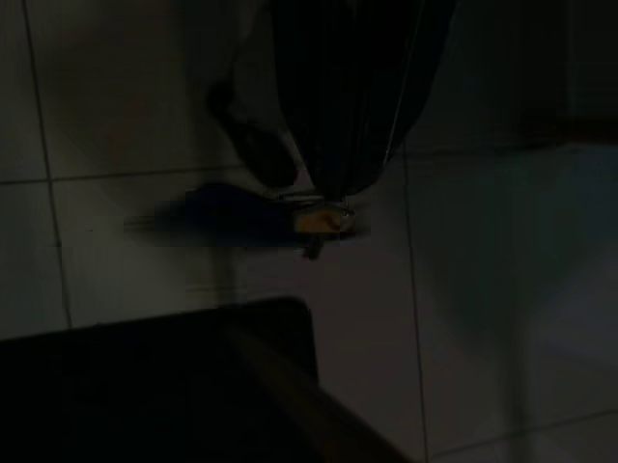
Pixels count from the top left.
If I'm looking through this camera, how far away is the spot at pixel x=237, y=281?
approx. 68.7cm

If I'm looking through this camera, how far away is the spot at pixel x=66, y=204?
approx. 61.9cm

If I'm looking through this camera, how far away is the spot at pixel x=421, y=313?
approx. 78.5cm

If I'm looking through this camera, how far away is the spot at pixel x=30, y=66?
approx. 59.0cm

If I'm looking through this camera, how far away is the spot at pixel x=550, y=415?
approx. 87.8cm

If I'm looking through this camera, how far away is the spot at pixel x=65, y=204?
approx. 61.9cm

